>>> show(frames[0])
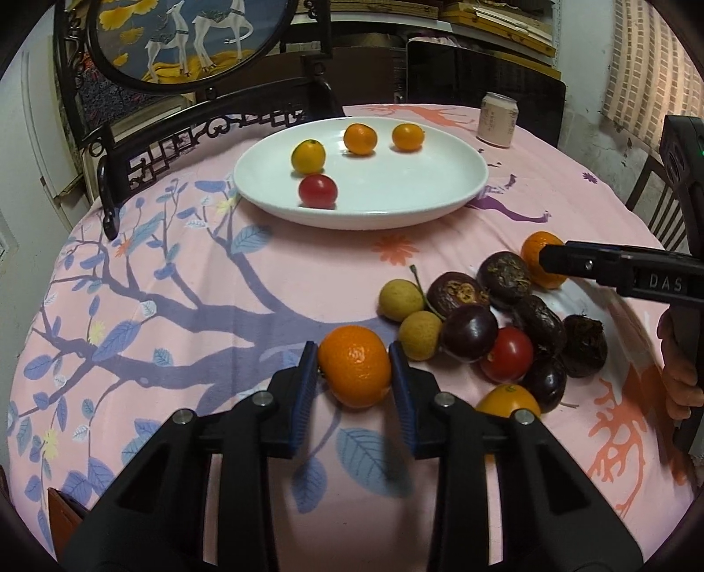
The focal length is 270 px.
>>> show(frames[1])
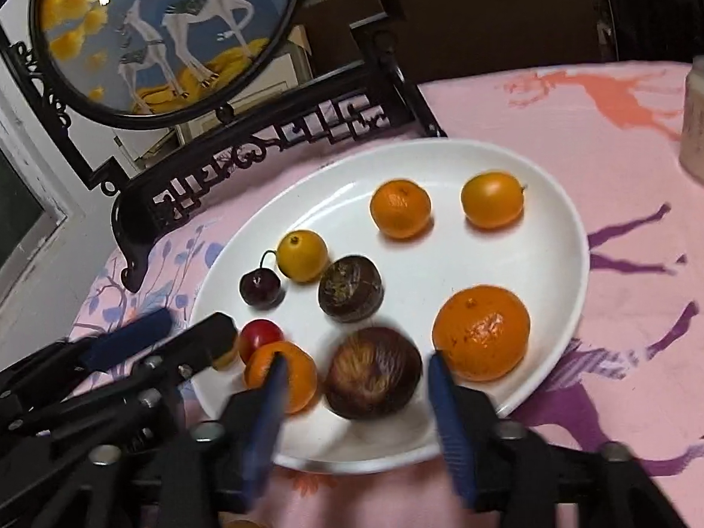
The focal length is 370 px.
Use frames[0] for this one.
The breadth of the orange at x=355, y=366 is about 2.9 cm.
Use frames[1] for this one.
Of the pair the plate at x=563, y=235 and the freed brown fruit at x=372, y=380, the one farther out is the plate.
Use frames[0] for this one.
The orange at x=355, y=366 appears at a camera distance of 10.6 cm.
